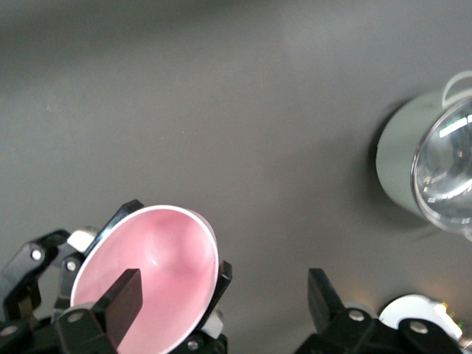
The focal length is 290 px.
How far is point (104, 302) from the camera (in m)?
0.12
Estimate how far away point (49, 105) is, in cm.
51.4
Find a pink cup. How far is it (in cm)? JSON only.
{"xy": [167, 241], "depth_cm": 20.8}
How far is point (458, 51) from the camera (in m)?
0.54
